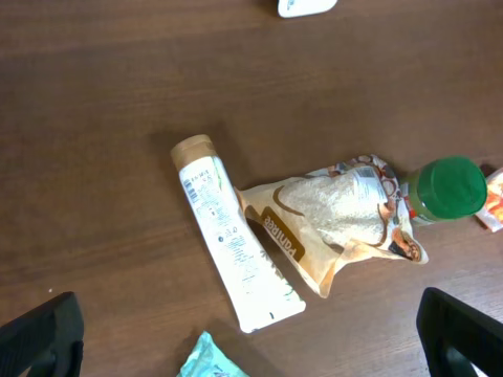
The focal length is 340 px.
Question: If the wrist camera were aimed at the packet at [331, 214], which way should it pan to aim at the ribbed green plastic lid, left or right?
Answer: right

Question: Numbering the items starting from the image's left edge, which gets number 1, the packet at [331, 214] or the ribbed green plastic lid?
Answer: the packet

